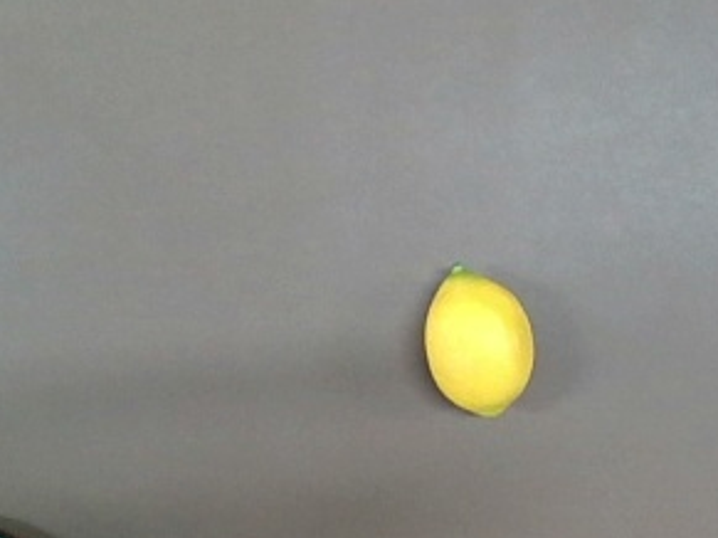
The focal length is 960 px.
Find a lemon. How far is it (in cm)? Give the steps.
Pixel: (482, 344)
Edges: (478, 275), (478, 415)
Span in pixels = 415 − 275 = 140 px
Real span ≈ 8.4 cm
Distance from the camera = focal length × real span / span in pixels = 960 × 8.4 / 140 = 57.6 cm
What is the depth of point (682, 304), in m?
0.606
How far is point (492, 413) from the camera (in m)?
0.582
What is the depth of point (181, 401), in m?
0.617
